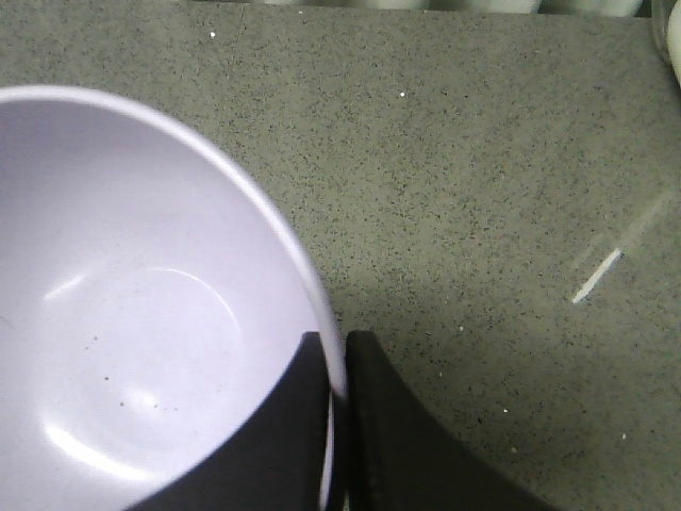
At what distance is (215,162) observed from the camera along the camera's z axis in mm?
123

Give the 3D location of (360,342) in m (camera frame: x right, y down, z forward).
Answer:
(0.004, 0.022, 0.110)

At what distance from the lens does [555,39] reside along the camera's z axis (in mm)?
527

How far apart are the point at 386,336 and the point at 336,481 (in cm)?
28.7

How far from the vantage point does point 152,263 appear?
162 millimetres

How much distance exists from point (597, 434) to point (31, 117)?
36.5 centimetres

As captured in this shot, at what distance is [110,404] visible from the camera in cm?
16.2

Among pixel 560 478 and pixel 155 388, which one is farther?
pixel 560 478

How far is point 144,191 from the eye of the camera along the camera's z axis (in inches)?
5.83

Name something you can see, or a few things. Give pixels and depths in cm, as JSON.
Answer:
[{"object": "bowl", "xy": [139, 320], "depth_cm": 16.3}]

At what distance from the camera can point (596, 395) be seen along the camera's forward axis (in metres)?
0.362

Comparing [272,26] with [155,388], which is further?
[272,26]

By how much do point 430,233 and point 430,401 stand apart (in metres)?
0.131

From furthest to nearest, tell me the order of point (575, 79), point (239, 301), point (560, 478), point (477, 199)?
point (575, 79) → point (477, 199) → point (560, 478) → point (239, 301)

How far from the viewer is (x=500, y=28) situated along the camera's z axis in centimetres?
53.6

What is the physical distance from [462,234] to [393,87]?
0.165m

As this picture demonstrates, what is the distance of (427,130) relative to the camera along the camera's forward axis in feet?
1.551

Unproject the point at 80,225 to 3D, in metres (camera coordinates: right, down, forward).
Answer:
(-0.076, -0.004, 0.156)
